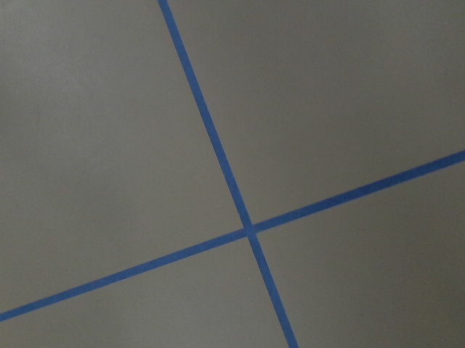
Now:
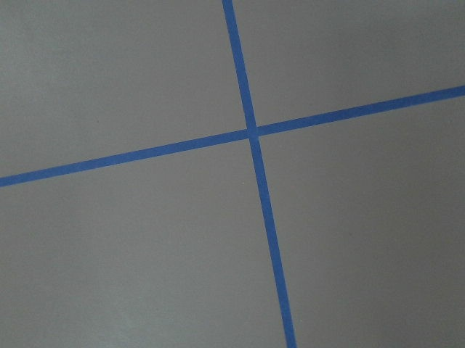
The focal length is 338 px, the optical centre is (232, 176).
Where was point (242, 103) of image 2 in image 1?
[235, 204]
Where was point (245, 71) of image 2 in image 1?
[232, 174]
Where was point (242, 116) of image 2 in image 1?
[237, 216]
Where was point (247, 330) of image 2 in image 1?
out of view
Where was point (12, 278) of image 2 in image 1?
out of view
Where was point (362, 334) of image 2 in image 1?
out of view
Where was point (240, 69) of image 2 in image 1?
[228, 174]
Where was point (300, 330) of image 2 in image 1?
out of view
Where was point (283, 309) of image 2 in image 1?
out of view
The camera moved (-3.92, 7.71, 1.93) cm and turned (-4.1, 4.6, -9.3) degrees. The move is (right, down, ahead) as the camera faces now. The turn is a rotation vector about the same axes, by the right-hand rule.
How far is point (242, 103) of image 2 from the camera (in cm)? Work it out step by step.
In image 1: (235, 204)
Lens distortion: small
Without the rotation = (235, 204) rotated by (4.1, -4.6, 9.3) degrees = (205, 178)
Disparity in y = 178 - 103 = 75 px
Pixels from centre = 178 - 176 = 2 px
Depth = (focal length * move down - pixels from centre * move ahead) / disparity = (338 * 7.71 - 2 * 1.93) / 75 = (2605.98 - 3.86) / 75 = 2602.12 / 75 = 34.7 cm
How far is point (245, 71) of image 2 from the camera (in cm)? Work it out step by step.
In image 1: (232, 174)
Lens distortion: small
Without the rotation = (232, 174) rotated by (4.1, -4.6, 9.3) degrees = (207, 148)
Disparity in y = 148 - 71 = 77 px
Pixels from centre = 148 - 176 = -28 px
Depth = (focal length * move down - pixels from centre * move ahead) / disparity = (338 * 7.71 - (-28) * 1.93) / 77 = (2605.98 - (-54.04)) / 77 = 2660.02 / 77 = 34.5 cm
